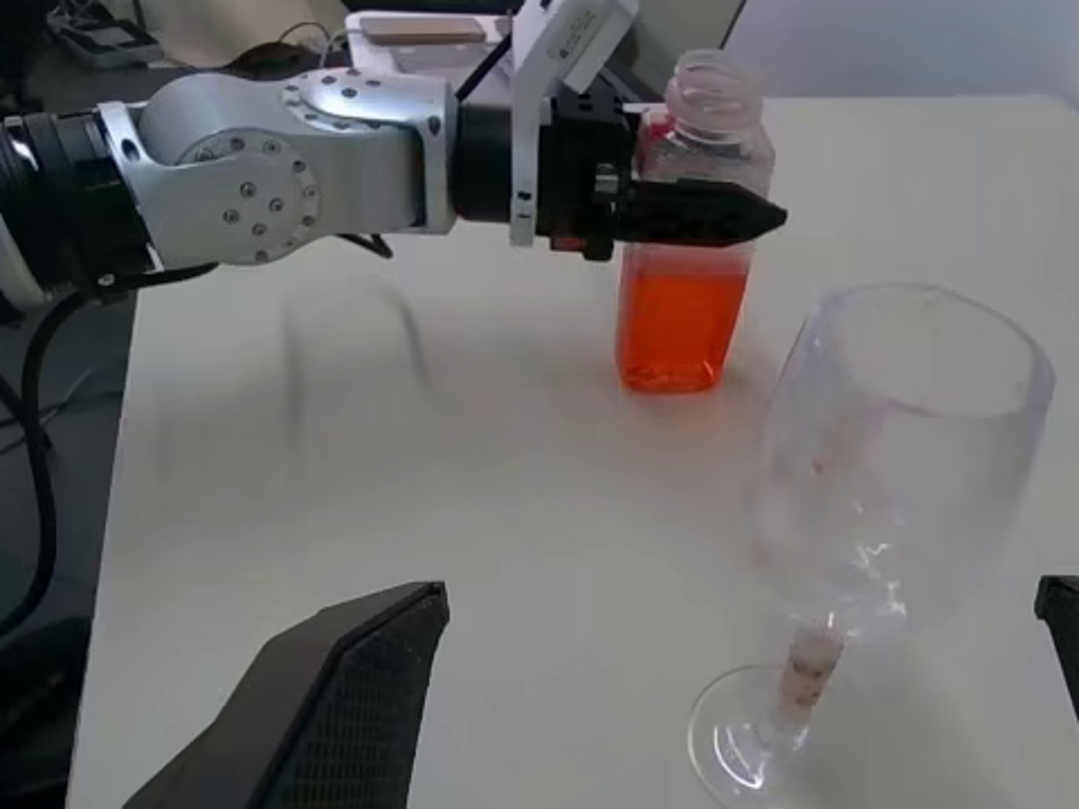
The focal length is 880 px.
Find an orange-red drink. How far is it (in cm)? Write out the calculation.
Pixel: (682, 326)
Endpoints: (619, 314), (736, 322)
Size in pixels = √((736 - 619)² + (322 - 314)²) = 117 px
True size ≈ 5.8 cm
Depth = focal length × true size / size in pixels = 880 × 5.8 / 117 = 43.6 cm
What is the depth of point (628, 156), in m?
0.365
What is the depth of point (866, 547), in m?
0.213
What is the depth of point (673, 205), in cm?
37.1
